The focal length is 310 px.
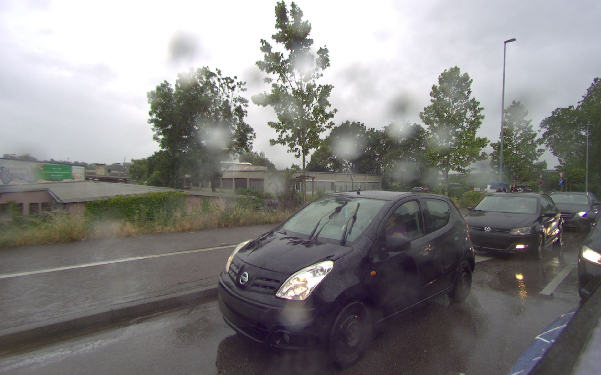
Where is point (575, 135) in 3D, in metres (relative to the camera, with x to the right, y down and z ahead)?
(43.30, -7.25, 48.23)

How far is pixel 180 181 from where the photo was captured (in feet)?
187

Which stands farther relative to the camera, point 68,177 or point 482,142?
point 68,177

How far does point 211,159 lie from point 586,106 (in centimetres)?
5807

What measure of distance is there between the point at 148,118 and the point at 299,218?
3345 cm

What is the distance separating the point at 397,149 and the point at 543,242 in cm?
5737

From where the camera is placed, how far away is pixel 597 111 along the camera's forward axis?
41750 millimetres

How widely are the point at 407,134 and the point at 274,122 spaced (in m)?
57.3

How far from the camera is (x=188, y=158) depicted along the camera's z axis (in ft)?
105

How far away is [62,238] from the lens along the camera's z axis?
6544mm

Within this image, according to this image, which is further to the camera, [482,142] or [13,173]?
[13,173]

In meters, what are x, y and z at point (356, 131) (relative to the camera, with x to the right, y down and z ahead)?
(14.15, -11.85, 73.21)

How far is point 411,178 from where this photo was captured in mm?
61674

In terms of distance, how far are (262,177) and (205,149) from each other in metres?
15.6

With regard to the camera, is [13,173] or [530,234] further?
[13,173]

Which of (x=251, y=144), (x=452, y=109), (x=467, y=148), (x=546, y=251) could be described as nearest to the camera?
(x=546, y=251)

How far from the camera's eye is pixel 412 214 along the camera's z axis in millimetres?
3764

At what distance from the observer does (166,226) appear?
7.97 metres

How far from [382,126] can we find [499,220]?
6306cm

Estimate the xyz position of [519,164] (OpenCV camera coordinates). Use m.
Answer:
(19.74, -1.64, 27.57)

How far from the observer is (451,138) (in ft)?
63.9

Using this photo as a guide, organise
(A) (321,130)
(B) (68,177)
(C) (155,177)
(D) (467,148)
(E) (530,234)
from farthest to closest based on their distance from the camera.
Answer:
(C) (155,177), (B) (68,177), (D) (467,148), (A) (321,130), (E) (530,234)

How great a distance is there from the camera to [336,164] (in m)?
79.8
